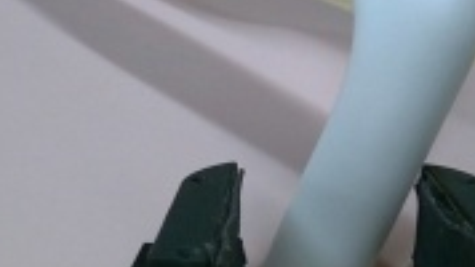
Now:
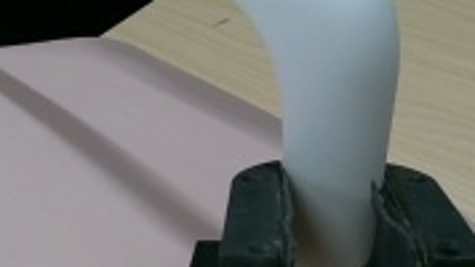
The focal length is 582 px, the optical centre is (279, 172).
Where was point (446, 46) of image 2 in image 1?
out of view
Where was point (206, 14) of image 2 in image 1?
out of view
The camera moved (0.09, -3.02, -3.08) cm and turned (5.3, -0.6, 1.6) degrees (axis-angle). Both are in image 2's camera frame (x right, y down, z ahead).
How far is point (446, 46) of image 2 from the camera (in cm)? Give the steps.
In image 1: out of view, so can't triangulate
Estimated depth ≈ 47.8 cm
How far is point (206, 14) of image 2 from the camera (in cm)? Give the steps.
In image 1: out of view, so can't triangulate
Estimated depth ≈ 58.9 cm
